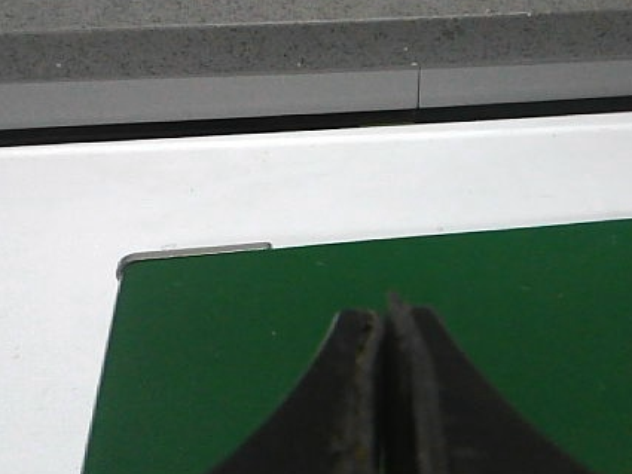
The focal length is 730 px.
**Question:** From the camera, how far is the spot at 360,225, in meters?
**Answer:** 0.497 meters

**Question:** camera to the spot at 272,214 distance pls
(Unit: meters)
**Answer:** 0.510 meters

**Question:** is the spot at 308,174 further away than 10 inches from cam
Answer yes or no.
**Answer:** Yes

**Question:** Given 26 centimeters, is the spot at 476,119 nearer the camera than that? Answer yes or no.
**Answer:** No

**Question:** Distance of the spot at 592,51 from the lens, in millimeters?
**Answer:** 522 millimeters

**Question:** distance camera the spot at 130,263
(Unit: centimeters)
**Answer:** 39.2 centimeters

